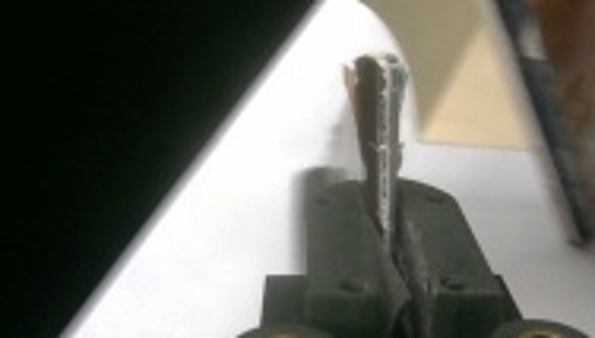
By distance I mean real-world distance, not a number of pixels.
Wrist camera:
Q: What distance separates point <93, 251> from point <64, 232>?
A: 76 millimetres.
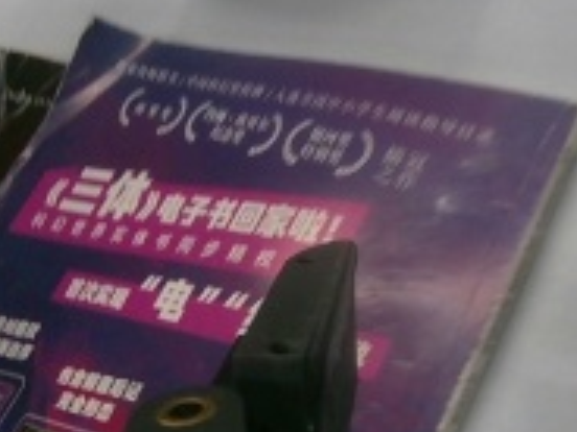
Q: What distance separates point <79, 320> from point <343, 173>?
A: 88 millimetres.
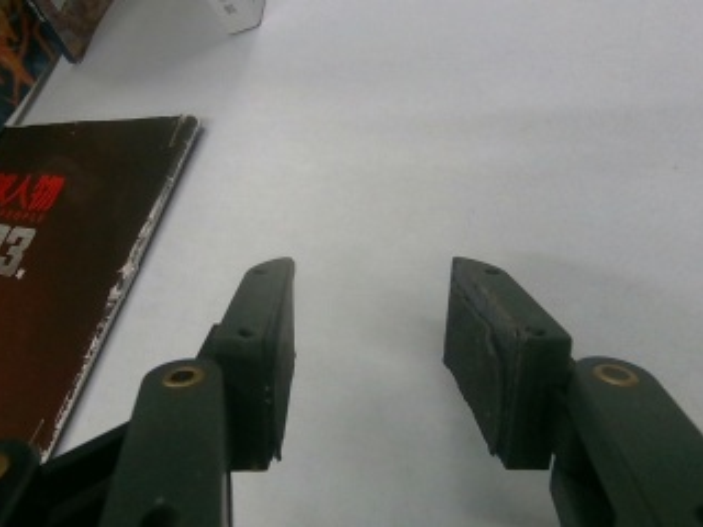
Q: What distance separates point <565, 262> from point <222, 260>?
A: 104 millimetres.
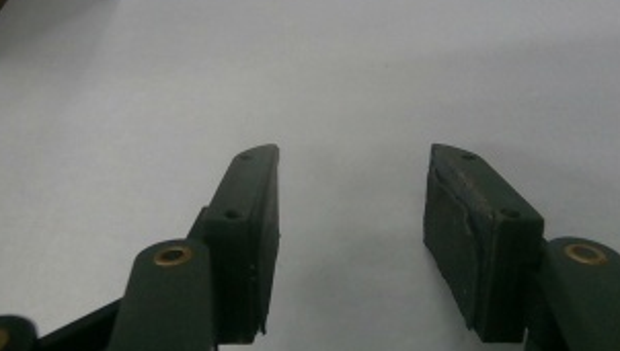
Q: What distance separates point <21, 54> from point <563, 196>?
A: 277 millimetres.
